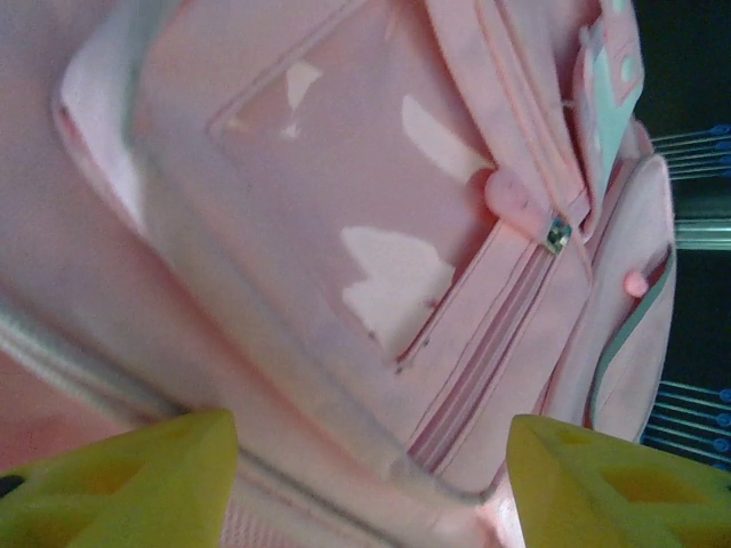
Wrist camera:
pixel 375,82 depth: 12.1 cm
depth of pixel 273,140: 10.3 cm
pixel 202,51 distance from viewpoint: 8.7 cm
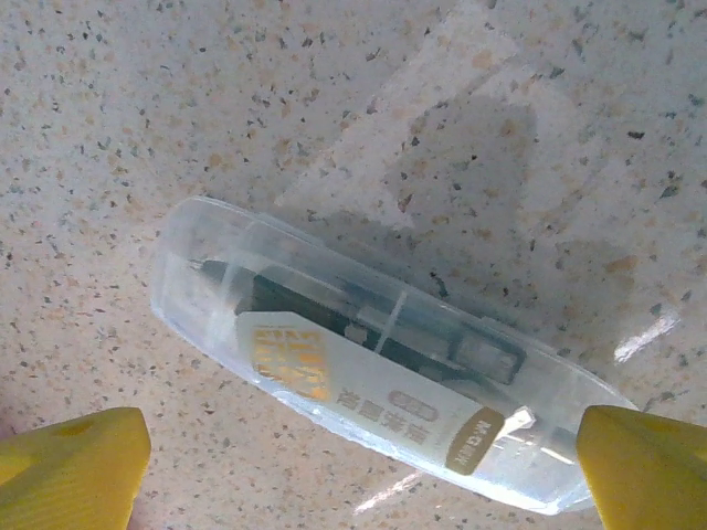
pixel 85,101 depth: 13.1 cm
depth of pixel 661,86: 9.6 cm
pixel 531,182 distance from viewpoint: 10.8 cm
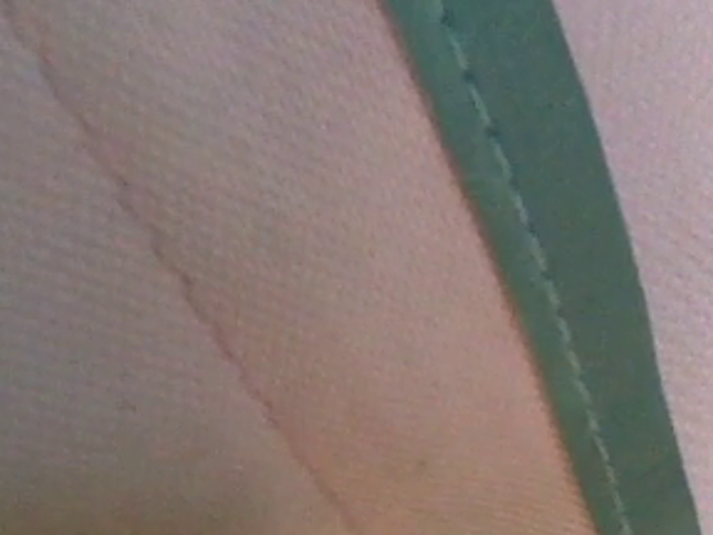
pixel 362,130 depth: 7.3 cm
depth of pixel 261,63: 6.8 cm
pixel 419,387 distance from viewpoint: 8.5 cm
